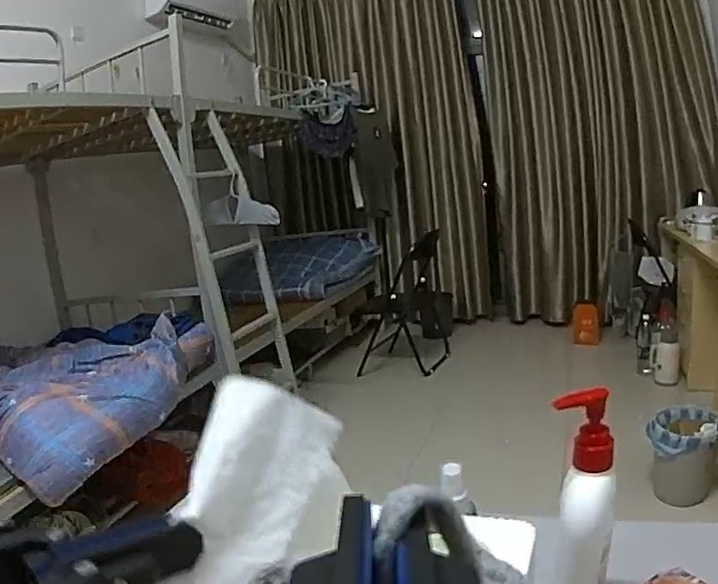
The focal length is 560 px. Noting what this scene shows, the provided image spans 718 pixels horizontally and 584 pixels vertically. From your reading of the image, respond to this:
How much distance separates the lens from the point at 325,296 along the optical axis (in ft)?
10.239

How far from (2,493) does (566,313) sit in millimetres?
3271

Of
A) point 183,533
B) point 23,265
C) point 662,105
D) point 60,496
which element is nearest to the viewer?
point 183,533

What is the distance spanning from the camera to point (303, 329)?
3.300m

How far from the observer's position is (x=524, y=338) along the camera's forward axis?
331.3 cm

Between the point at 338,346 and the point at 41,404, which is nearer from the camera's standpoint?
the point at 41,404

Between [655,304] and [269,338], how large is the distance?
202.8cm

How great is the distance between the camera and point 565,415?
2208 millimetres

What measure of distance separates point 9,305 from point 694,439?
2680mm

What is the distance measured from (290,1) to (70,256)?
253.1cm

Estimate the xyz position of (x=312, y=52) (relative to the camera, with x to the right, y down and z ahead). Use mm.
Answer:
(-346, -1760, 3787)

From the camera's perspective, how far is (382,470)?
197.5cm

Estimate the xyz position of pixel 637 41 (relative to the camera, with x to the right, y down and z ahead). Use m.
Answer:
(1.725, -1.667, 2.960)

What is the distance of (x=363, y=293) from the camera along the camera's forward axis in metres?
3.707

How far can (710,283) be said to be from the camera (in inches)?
79.13

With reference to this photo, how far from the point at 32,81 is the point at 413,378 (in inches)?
97.65

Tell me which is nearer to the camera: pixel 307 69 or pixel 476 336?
pixel 476 336

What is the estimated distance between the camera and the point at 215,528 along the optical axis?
0.580ft

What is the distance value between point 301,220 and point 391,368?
1517mm

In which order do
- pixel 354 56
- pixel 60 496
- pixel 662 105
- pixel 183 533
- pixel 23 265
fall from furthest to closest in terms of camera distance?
pixel 354 56
pixel 662 105
pixel 23 265
pixel 60 496
pixel 183 533

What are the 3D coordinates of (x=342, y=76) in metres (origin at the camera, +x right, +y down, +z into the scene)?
(-0.126, -1.530, 3.713)

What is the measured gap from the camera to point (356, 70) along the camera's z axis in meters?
3.672
